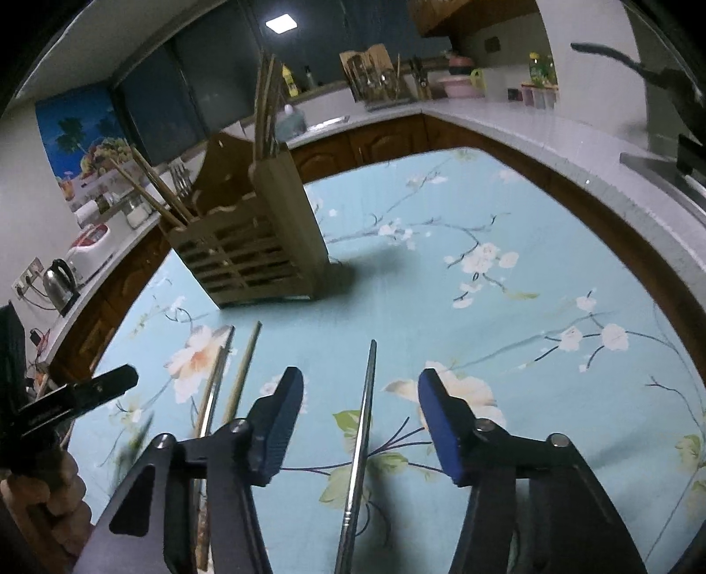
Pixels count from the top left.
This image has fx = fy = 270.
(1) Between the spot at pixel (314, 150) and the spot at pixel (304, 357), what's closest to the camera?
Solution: spot at pixel (304, 357)
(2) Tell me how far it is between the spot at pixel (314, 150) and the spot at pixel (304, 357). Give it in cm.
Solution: 118.3
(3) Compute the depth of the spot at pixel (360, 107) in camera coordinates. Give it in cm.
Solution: 136.5
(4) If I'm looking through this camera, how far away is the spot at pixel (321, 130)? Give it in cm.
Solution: 110.1
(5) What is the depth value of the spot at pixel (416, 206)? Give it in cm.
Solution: 33.7
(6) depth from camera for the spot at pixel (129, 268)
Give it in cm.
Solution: 92.4
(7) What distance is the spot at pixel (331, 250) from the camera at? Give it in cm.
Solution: 31.9
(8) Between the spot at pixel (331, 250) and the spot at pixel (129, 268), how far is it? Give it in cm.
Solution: 120.6
